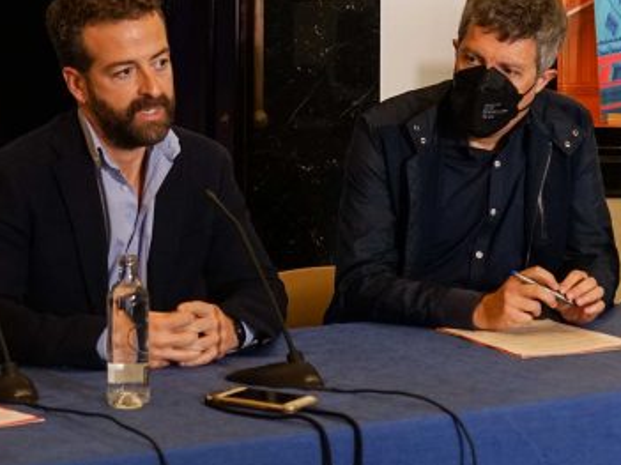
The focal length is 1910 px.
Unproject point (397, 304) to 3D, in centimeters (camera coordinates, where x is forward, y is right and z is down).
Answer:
(374, 17, 14)

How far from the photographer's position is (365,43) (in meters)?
5.50

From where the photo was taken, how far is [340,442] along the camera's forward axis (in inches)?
112

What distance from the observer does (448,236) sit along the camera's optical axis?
4071 mm

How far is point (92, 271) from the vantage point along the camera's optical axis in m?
3.60

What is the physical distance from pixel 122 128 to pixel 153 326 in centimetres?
45

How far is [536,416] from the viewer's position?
3.03 metres

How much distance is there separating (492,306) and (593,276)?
52 cm

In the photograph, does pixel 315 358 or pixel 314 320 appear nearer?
pixel 315 358

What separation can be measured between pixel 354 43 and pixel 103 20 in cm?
204

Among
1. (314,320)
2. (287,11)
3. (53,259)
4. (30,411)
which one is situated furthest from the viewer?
(287,11)

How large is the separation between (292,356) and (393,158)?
0.91 meters

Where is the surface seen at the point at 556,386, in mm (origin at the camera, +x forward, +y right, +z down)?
(3156, 406, 254)

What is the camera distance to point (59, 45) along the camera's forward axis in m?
3.58

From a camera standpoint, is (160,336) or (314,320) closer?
(160,336)

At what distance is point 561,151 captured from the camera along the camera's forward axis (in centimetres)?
410

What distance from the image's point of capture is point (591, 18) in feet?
19.3

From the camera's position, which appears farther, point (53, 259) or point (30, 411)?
point (53, 259)

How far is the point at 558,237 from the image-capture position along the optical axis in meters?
4.13

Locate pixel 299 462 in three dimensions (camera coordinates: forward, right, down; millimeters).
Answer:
(2807, -15, 334)

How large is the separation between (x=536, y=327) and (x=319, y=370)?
1.92 ft

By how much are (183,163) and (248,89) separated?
1.57 m

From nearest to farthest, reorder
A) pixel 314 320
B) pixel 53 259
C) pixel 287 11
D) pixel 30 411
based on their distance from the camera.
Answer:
1. pixel 30 411
2. pixel 53 259
3. pixel 314 320
4. pixel 287 11
